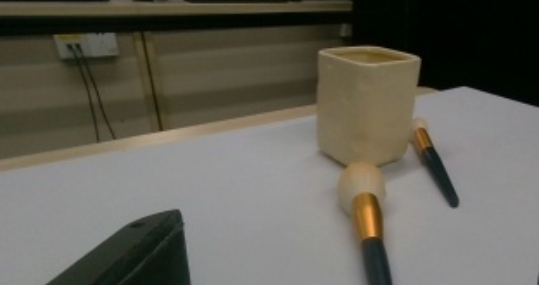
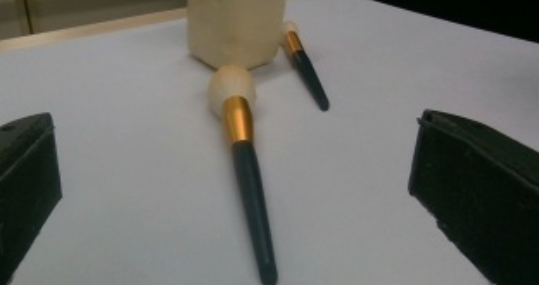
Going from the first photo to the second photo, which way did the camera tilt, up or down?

Down.

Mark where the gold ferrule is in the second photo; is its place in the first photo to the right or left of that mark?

Right.

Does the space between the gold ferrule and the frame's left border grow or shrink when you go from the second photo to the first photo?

Grow.

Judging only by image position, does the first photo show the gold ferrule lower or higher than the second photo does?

Lower.

